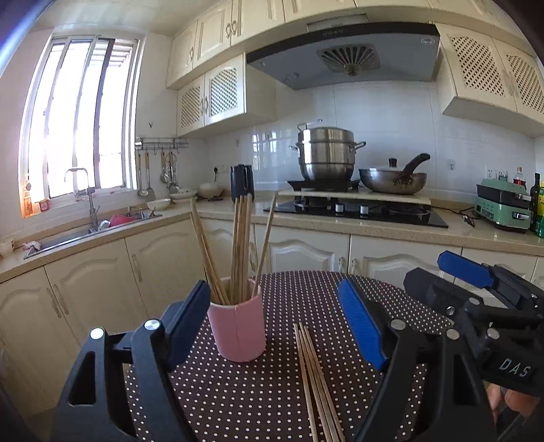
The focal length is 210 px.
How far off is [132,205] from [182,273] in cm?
65.0

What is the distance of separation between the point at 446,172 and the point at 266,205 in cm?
100.3

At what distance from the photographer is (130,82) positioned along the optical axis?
1.011 metres

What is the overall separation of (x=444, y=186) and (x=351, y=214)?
2.153 feet

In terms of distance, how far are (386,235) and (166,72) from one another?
1866 millimetres

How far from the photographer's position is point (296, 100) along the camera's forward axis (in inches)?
46.15

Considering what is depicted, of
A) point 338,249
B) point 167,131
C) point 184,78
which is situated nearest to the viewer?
point 338,249

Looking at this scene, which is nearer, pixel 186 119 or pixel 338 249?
pixel 338 249

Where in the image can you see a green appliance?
(503, 207)

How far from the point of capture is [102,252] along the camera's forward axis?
64.0 centimetres

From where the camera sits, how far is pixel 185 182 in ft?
5.114

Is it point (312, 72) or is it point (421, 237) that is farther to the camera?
point (312, 72)

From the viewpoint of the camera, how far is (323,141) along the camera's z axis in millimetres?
815

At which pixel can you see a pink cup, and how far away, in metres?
(238, 332), 0.240 metres

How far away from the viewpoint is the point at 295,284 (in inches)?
18.54

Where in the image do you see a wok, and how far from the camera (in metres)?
(393, 180), 0.659 metres

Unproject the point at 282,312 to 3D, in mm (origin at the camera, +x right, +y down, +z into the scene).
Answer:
(18, 161, 374)

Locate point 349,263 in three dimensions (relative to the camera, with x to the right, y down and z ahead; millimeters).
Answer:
(262, 123, 680)

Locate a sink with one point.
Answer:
(78, 235)

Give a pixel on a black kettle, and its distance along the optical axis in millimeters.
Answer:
[242, 182], 1175 millimeters

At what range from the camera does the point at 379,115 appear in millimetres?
933

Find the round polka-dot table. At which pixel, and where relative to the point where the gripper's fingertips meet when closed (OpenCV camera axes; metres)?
[258,391], offset (-0.018, 0.173, 0.075)

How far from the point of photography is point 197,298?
0.098 m
